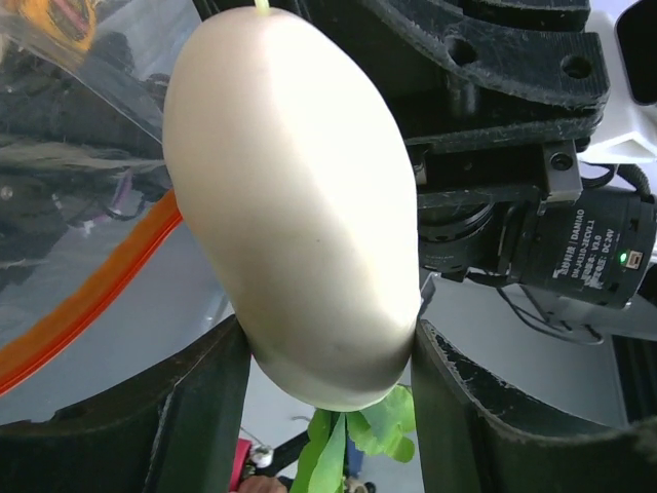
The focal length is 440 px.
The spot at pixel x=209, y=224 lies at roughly four inches from the camera.
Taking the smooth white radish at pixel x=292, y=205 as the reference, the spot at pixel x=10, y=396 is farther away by eleven inches.
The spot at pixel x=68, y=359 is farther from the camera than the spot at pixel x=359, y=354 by twelve inches.
